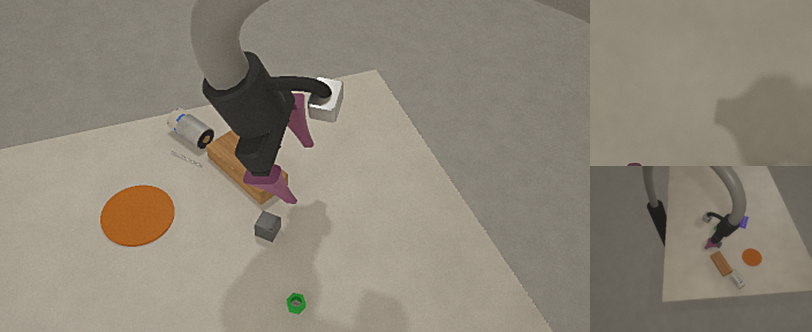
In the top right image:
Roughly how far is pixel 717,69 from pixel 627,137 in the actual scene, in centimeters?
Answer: Around 7.6cm.
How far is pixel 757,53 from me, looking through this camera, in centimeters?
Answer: Around 19.2cm.
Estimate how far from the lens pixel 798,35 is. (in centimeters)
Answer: Around 18.8cm.
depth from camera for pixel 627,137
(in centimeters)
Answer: Around 20.4cm.
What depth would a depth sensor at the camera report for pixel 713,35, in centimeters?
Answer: Around 19.9cm.
